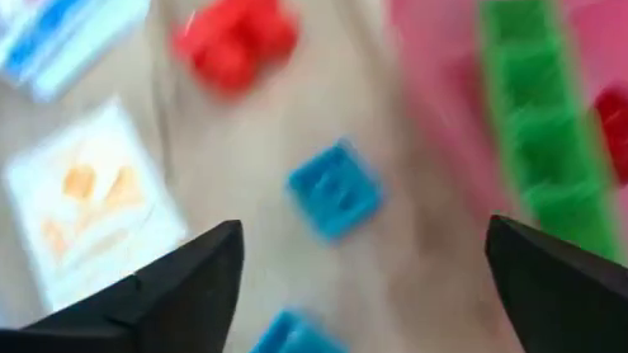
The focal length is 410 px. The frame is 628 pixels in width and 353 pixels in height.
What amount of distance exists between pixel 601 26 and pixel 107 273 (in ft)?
0.897

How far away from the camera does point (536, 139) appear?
0.157m

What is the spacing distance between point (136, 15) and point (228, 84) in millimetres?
96

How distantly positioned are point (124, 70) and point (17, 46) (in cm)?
5.7

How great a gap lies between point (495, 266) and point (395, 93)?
0.135 m

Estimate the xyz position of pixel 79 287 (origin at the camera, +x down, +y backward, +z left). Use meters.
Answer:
(0.049, -0.190, 0.104)

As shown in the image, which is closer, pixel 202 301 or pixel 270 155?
pixel 202 301

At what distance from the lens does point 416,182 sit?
0.662 feet

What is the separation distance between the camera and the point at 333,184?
7.27 inches

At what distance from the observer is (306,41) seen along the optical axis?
23.9 centimetres

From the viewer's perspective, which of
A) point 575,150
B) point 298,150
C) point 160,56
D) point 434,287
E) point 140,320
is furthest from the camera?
point 160,56

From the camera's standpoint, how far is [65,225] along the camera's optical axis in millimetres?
202

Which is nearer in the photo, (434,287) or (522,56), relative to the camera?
(522,56)

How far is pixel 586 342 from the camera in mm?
70

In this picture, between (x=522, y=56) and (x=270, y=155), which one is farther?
(x=270, y=155)

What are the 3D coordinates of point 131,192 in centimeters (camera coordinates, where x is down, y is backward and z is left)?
(0.7, -20.2, 8.7)

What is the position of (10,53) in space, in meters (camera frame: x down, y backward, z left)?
(-0.069, -0.241, 0.171)

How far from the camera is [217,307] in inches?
3.49

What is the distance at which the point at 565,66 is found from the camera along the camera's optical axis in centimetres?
15.9

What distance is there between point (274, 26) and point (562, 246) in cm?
17.6

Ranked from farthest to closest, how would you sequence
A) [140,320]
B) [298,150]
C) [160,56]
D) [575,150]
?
[160,56] > [298,150] > [575,150] > [140,320]

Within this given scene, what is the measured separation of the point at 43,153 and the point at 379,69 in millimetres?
180

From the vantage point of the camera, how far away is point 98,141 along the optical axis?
8.47 inches
